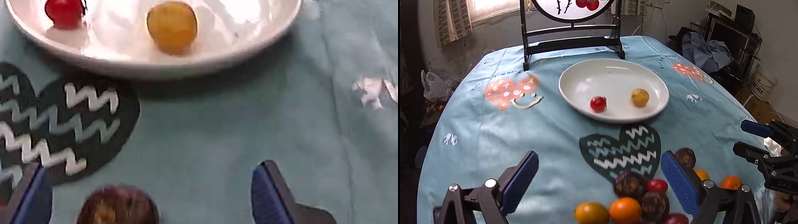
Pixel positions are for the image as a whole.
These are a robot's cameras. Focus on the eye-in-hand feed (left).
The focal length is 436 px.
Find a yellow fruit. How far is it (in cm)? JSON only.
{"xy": [172, 27], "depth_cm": 30.5}
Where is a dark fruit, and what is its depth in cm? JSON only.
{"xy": [118, 223], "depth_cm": 20.4}
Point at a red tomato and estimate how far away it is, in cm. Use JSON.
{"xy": [65, 10], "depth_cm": 34.2}
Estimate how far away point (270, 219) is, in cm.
10.0
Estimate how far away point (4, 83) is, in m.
0.31
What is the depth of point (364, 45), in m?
0.32
